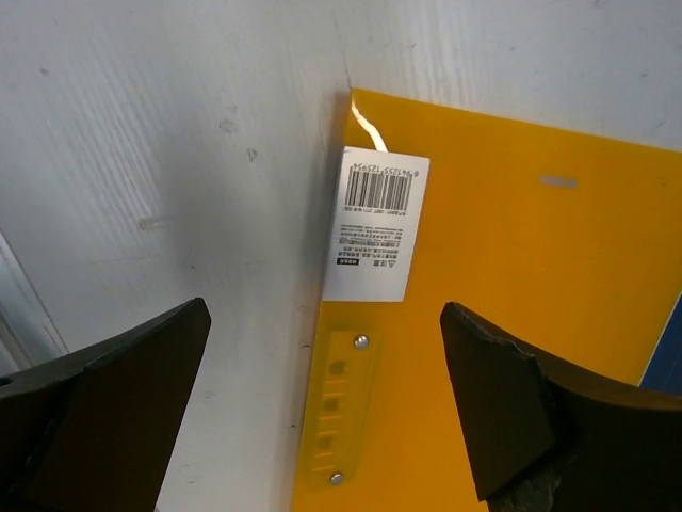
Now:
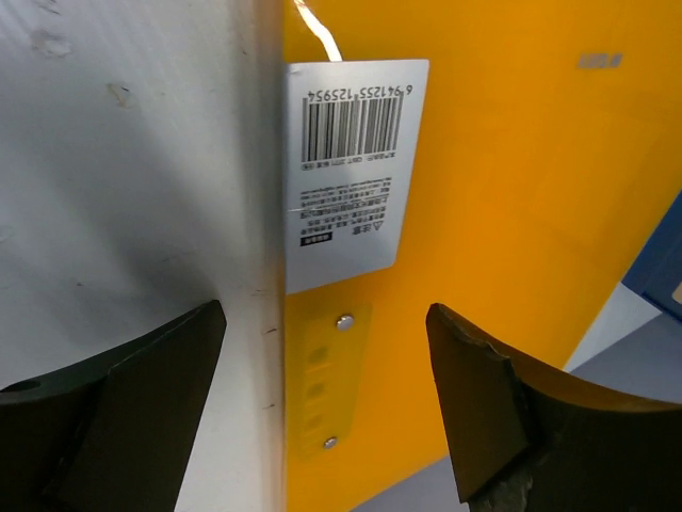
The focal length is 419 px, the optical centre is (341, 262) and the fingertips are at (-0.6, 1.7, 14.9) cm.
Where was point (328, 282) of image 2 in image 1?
[352, 300]
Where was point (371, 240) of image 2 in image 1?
[386, 274]
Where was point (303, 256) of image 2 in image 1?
[337, 272]
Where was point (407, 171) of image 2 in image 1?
[414, 228]
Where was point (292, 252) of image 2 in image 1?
[330, 267]
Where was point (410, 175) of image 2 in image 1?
[416, 233]
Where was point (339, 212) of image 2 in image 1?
[365, 246]
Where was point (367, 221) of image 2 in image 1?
[384, 258]
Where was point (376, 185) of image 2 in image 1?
[392, 232]
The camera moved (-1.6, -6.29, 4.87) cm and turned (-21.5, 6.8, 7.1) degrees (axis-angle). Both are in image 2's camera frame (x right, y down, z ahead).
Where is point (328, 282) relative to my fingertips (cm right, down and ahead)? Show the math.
In image 1: (352, 300)
Lens distortion: small
Corrected for the turn = (352, 300) rotated by (21.5, -6.8, -7.1) degrees = (296, 141)
Disparity in y = 141 - 282 = -141 px
Pixels from centre = 141 - 262 = -121 px
Depth = (focal length * move down - pixels from centre * move ahead) / disparity = (419 * (-6.29) - (-121) * 4.87) / (-141) = (-2635.51 - (-589.27)) / (-141) = -2046.24 / (-141) = 14.5 cm
Right of the camera = (x - centre x) * depth / focal length = (328 - 341) * 14.5 / 419 = -0.4 cm
Down from the camera = (y - centre y) * depth / focal length = (282 - 262) * 14.5 / 419 = 0.7 cm
From the fingertips = (right, down, depth) - fingertips = (-0.4, 0.7, 14.5) - (-0.6, 1.7, 14.9) = (0.2, -1.0, -0.4) cm
Would closing now pinch that exact spot? yes
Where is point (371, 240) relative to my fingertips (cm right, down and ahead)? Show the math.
In image 1: (386, 274)
Lens distortion: small
Corrected for the turn = (386, 274) rotated by (21.5, -6.8, -7.1) degrees = (328, 108)
Disparity in y = 108 - 240 = -132 px
Pixels from centre = 108 - 262 = -154 px
Depth = (focal length * move down - pixels from centre * move ahead) / disparity = (419 * (-6.29) - (-154) * 4.87) / (-132) = (-2635.51 - (-749.98)) / (-132) = -1885.53 / (-132) = 14.3 cm
Right of the camera = (x - centre x) * depth / focal length = (371 - 341) * 14.3 / 419 = 1.0 cm
Down from the camera = (y - centre y) * depth / focal length = (240 - 262) * 14.3 / 419 = -0.8 cm
From the fingertips = (right, down, depth) - fingertips = (1.0, -0.8, 14.3) - (-0.6, 1.7, 14.9) = (1.6, -2.5, -0.6) cm
Would closing now pinch that exact spot? no
